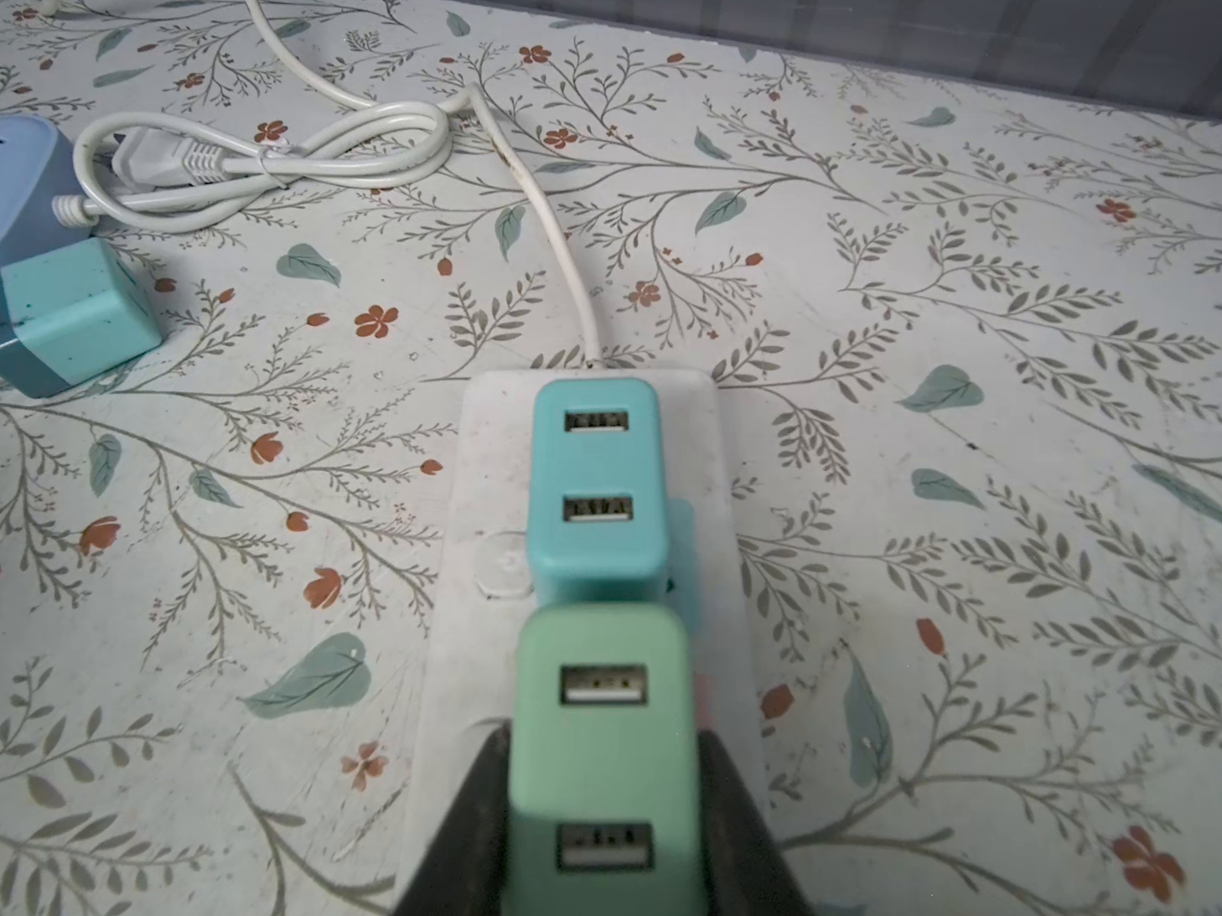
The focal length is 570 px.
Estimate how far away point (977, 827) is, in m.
0.142
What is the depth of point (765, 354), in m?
0.216
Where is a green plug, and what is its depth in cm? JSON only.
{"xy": [605, 835], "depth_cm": 7.4}
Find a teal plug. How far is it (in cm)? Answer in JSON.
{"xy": [58, 315], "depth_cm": 19.0}
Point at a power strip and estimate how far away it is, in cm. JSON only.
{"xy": [482, 587], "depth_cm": 14.1}
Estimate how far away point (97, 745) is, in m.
0.151
